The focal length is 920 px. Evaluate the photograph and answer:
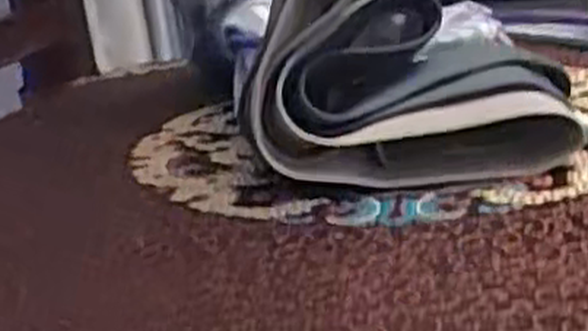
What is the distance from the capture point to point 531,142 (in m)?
0.30

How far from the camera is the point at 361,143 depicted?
0.30 m

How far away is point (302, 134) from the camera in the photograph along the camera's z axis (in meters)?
0.31

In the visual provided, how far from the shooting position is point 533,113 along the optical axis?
11.60 inches

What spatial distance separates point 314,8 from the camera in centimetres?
30.5

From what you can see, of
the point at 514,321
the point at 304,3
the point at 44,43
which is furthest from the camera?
the point at 44,43

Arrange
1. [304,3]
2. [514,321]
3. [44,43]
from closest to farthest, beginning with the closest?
1. [514,321]
2. [304,3]
3. [44,43]

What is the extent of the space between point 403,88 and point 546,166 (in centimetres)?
5.5

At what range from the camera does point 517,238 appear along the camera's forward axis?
24.6 centimetres

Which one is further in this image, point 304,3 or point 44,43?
point 44,43

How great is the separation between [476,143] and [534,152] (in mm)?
20

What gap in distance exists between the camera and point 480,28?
369mm

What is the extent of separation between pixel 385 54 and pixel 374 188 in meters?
0.05

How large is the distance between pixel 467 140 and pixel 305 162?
0.178 feet

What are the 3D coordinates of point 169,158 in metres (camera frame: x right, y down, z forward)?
(-0.048, -0.003, 0.371)

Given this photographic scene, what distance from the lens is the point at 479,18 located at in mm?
379

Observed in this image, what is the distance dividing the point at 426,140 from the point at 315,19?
0.173 ft

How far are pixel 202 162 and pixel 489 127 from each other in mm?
121

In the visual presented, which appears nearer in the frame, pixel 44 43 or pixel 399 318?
pixel 399 318

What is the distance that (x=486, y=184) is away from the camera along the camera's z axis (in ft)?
0.97

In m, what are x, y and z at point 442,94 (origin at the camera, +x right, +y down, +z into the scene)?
(0.050, -0.024, 0.308)

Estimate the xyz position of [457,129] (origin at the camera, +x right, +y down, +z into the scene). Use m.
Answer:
(0.054, -0.012, 0.299)

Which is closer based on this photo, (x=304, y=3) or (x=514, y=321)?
(x=514, y=321)
